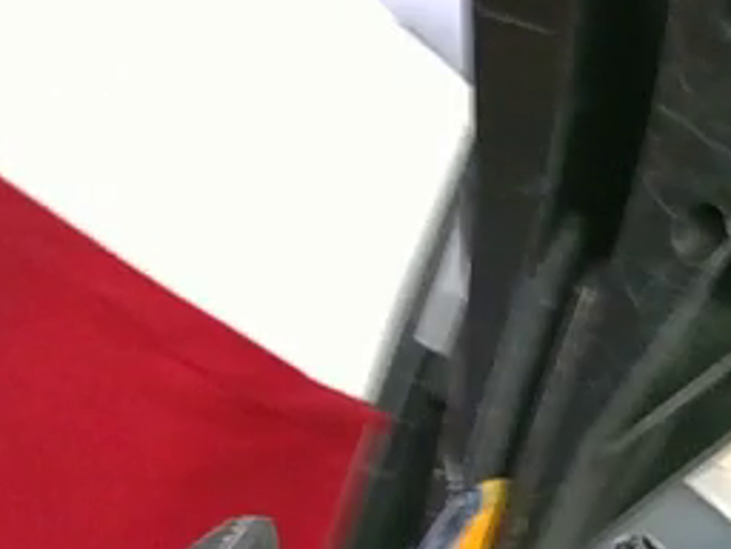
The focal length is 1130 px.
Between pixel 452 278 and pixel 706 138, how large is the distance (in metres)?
0.50

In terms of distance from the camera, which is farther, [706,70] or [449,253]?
[449,253]

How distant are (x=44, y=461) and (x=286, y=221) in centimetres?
19.7

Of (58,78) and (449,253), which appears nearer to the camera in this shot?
(58,78)

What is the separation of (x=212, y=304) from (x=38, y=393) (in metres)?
0.10

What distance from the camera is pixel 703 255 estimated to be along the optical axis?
17.6cm

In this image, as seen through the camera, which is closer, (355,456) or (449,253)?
(355,456)

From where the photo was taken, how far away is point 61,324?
49.7 centimetres

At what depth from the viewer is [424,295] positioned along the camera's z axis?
645 mm

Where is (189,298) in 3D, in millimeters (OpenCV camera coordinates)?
(-82, 13, 544)

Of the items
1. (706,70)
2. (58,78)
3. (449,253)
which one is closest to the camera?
(706,70)

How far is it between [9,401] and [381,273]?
23.1 centimetres

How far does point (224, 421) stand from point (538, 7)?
0.37 m

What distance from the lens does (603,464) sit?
7.56 inches

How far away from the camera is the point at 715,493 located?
716 mm

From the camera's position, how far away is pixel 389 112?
2.284 feet

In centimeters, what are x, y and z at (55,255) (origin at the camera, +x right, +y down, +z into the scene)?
(-13.4, -0.7, 51.0)

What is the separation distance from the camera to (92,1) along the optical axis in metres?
0.59

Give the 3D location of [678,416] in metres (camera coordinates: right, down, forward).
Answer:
(0.060, 0.027, 0.209)

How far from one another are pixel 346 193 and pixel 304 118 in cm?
4.8

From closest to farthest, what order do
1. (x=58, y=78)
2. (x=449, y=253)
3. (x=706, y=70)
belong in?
(x=706, y=70)
(x=58, y=78)
(x=449, y=253)

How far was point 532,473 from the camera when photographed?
18.8 cm

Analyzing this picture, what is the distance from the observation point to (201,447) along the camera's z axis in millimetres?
510
